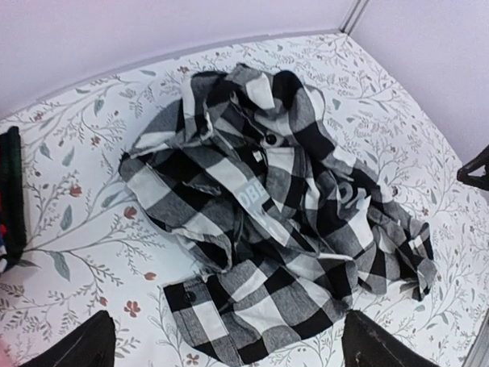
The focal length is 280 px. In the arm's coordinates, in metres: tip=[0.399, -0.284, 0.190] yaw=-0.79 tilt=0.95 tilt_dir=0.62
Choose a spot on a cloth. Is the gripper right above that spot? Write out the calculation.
Cloth: pixel (239, 169)
Spot straight below the gripper: (191, 325)
Gap right in the picture ≈ 0.035 m
Gap up in the picture ≈ 0.147 m
Picture right, in the arm's axes = (cos(yaw), sin(yaw)) = (cos(-0.79), sin(-0.79)) = (0.704, -0.710)
Picture up, in the arm's axes = (-sin(yaw), cos(yaw)) = (0.710, 0.704)
Move = gap right * picture right + gap up * picture up = 0.035 * (0.704, -0.710) + 0.147 * (0.710, 0.704) = (0.129, 0.079) m
New position = tip + move = (0.399, -0.284) + (0.129, 0.079) = (0.528, -0.205) m
Distance to move = sqrt(0.129^2 + 0.079^2) = 0.151 m
Lined up (within 0.02 m)? 0.151 >= 0.02, so no
